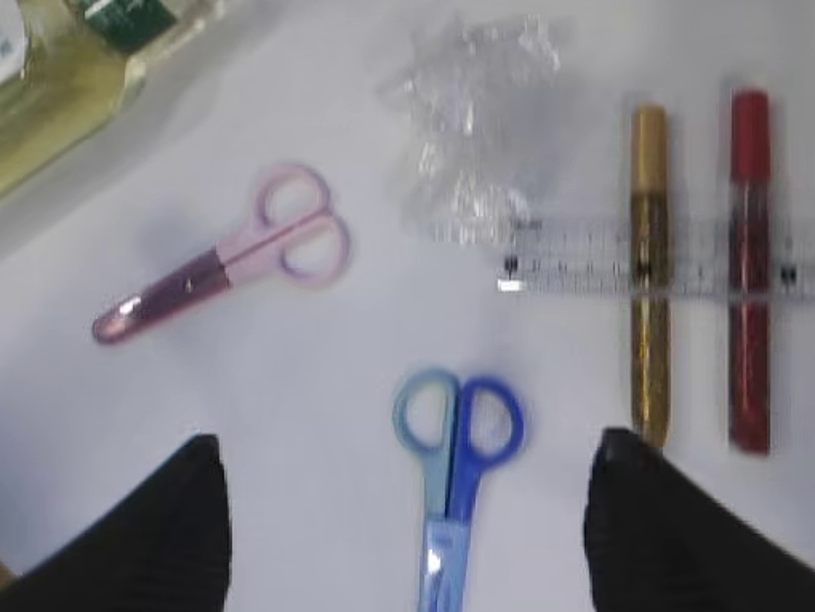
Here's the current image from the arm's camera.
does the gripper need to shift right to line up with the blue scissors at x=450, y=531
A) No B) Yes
B
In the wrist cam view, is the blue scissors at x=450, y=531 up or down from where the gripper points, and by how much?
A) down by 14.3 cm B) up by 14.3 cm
A
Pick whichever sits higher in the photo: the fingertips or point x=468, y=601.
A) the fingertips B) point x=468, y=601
A
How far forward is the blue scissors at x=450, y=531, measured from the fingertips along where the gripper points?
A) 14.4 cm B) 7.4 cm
A
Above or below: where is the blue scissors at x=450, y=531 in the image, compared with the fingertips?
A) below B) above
A
